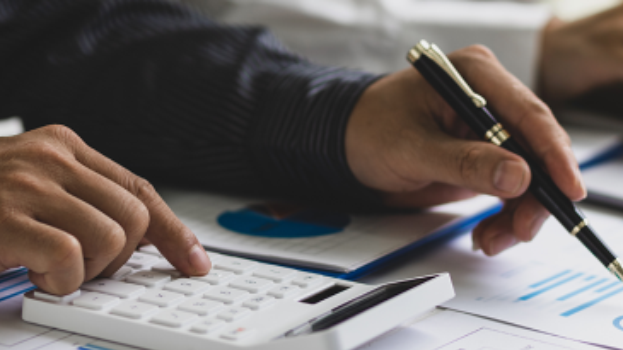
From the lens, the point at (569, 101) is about 83 centimetres away.
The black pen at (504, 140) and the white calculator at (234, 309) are 14 centimetres apart.
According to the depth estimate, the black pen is 56 centimetres from the camera.
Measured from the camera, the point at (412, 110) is 59 centimetres away.
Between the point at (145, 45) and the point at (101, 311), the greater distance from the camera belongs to the point at (145, 45).
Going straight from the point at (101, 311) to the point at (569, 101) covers 42 centimetres.
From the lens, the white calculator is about 49 centimetres away.
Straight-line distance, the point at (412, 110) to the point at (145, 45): 17 centimetres.
